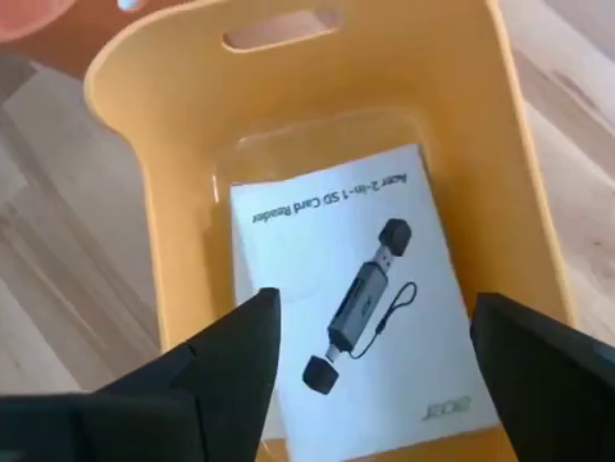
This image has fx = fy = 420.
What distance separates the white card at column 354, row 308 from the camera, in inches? 7.1 inches
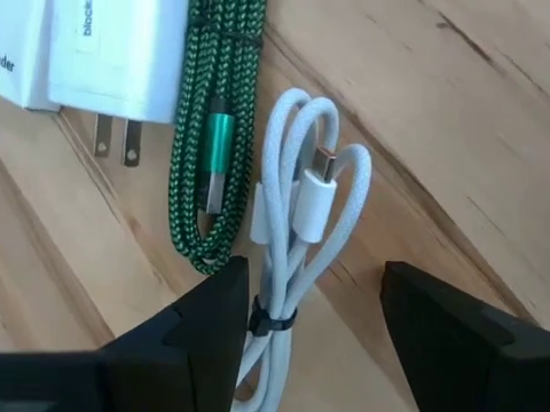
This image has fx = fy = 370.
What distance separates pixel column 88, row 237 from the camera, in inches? 5.9 inches
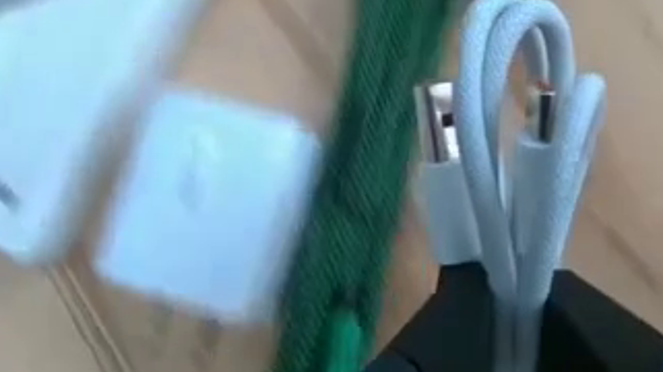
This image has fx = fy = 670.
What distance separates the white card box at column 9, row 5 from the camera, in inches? 7.4 inches
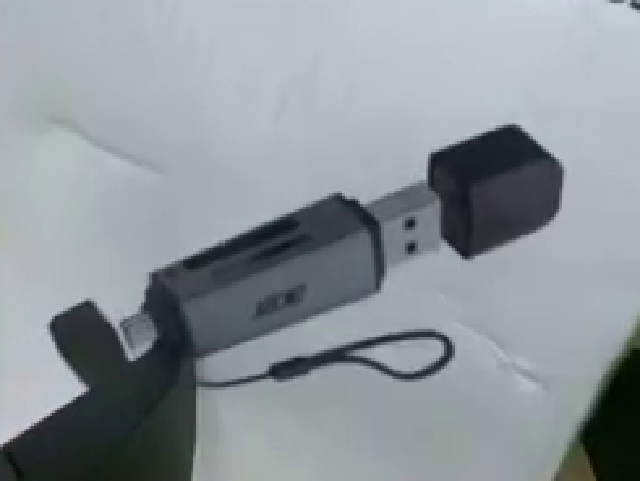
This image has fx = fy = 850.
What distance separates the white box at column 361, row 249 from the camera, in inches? 3.7 inches
